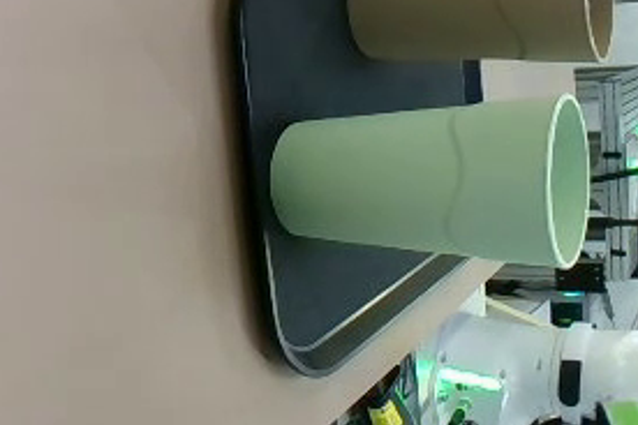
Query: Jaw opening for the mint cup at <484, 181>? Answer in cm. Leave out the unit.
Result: 7.1
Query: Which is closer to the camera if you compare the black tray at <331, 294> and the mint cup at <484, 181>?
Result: mint cup
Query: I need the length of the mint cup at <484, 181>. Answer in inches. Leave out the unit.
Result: 6.8
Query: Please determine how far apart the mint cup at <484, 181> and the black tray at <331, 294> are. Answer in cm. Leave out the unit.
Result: 16.9
